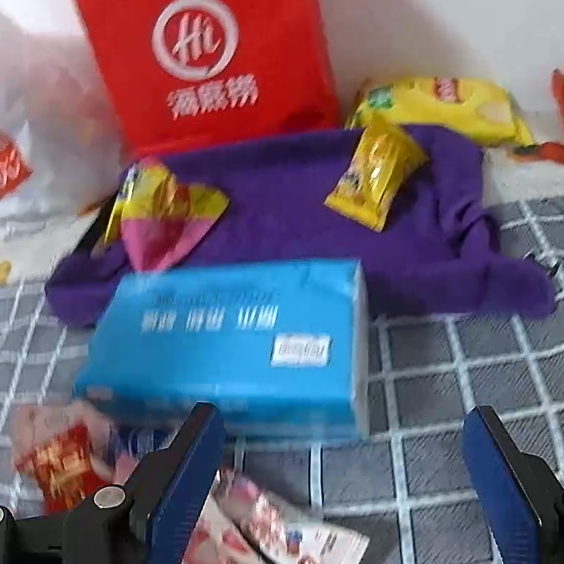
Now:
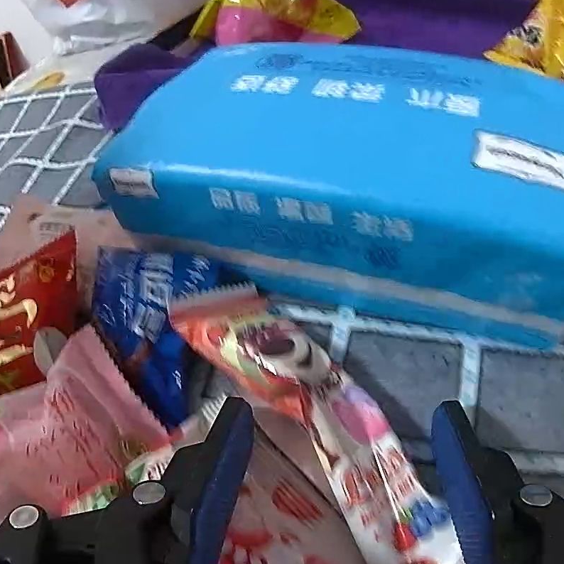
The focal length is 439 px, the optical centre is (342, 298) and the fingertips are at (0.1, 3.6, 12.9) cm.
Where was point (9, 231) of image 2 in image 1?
[17, 423]
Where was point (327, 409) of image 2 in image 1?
[227, 497]
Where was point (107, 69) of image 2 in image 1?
[52, 283]
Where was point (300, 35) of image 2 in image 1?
[182, 230]
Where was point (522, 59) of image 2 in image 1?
[352, 199]
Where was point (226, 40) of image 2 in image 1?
[131, 247]
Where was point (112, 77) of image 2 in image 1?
[57, 291]
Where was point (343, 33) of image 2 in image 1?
[215, 213]
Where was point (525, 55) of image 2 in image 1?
[353, 196]
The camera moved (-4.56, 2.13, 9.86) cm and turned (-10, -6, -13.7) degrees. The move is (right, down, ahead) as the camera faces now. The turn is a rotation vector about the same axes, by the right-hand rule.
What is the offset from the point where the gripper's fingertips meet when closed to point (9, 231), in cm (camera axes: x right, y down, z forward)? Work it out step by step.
Same point in image 1: (17, 423)
Lens distortion: too large to triangulate
Depth ≈ 15.5 cm
Right of the camera ≈ -15.1 cm
Down from the camera ≈ -3.1 cm
From the fingertips = (right, down, depth) - fingertips = (-15.1, -3.1, 15.5) - (0.1, 3.6, 12.9) = (-15.2, -6.7, 2.6) cm
Between the fingers? no
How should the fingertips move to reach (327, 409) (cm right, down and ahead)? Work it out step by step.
Same point in image 1: (227, 497)
Lens distortion: too large to triangulate
Depth ≈ 10.9 cm
Right of the camera = (x - centre x) × depth / focal length = (327 - 342) × 10.9 / 439 = -0.4 cm
Down from the camera = (y - centre y) × depth / focal length = (409 - 298) × 10.9 / 439 = 2.8 cm
From the fingertips = (right, down, depth) - fingertips = (-0.4, 2.8, 10.9) - (0.1, 3.6, 12.9) = (-0.5, -0.8, -2.0) cm
Between the fingers? maybe
